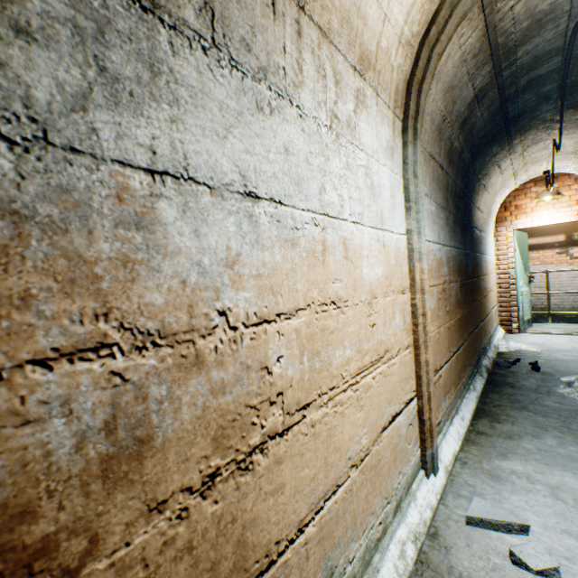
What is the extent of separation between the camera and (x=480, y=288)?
13.6ft

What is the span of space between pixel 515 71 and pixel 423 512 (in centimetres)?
339

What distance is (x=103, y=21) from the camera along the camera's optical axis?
0.52 metres

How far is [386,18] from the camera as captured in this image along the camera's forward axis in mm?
1363

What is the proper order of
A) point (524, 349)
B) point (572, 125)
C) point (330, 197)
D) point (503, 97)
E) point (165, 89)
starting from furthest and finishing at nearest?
point (524, 349)
point (572, 125)
point (503, 97)
point (330, 197)
point (165, 89)

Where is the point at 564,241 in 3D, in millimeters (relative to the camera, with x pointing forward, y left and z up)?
(8750, -8354, 1436)

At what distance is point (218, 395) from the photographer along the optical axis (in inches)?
26.4

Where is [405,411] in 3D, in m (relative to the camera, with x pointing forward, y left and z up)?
(1.61, -0.64, -0.68)

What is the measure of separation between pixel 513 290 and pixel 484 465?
5143 mm

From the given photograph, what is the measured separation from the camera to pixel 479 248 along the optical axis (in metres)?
4.25

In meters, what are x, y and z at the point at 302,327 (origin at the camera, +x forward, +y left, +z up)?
(0.93, -0.04, -0.12)

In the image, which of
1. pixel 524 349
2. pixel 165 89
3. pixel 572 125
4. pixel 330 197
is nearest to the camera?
pixel 165 89

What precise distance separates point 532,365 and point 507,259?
116 inches

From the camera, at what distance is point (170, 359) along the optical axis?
1.92 ft

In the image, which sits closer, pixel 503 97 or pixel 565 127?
pixel 503 97

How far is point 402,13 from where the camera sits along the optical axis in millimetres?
1435

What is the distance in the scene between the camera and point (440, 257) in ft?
7.84

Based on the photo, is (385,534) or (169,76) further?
(385,534)

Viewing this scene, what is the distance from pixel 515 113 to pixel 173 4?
3.84 metres

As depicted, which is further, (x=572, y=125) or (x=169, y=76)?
(x=572, y=125)

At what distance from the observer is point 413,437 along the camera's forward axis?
169 cm

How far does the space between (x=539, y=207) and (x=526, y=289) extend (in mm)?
1778

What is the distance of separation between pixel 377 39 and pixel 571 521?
2.64m
